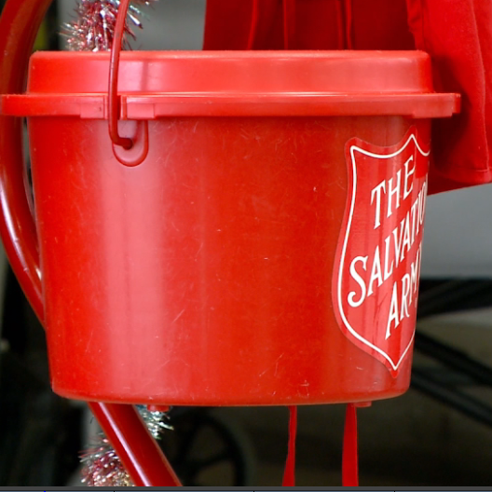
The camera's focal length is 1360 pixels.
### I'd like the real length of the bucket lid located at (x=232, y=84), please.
approximately 269 mm

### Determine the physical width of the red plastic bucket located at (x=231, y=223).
approximately 232 mm

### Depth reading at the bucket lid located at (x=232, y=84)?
approximately 804 mm

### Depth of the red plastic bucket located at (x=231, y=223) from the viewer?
approximately 813 mm

